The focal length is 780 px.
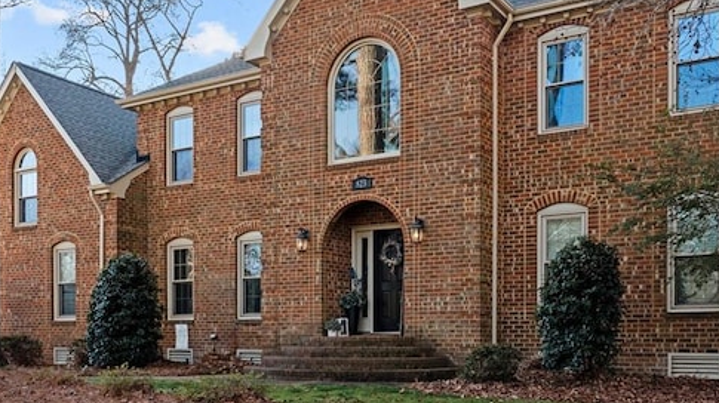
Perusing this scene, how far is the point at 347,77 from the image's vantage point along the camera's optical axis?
13.9m

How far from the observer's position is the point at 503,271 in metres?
12.6

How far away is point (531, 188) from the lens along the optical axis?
40.7ft

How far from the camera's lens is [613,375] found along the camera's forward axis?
34.7 ft

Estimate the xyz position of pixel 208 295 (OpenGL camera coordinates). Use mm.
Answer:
(-3190, -1986, -16705)

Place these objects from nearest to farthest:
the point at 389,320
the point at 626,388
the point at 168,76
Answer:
the point at 626,388, the point at 389,320, the point at 168,76

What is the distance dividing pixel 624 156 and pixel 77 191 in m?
12.4

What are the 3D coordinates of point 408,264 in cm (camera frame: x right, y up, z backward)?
(81, -104, -1289)

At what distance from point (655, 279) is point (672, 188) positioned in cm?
184

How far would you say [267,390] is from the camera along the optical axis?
10062 mm

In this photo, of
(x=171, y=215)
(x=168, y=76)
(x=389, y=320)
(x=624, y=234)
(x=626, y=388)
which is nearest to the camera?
(x=626, y=388)

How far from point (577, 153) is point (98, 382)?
764cm

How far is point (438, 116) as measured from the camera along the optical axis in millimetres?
12695

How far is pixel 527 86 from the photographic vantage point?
12.6 meters

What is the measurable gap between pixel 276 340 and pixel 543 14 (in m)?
7.41

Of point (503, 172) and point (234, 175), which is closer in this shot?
point (503, 172)

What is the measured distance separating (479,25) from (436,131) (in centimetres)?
183

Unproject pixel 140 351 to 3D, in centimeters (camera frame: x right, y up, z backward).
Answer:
(-420, -288, -1525)

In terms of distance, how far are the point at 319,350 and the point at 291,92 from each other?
477 cm

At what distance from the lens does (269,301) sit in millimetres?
14505

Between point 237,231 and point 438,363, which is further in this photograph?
point 237,231

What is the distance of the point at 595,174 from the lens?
11827mm

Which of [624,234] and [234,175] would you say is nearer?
[624,234]
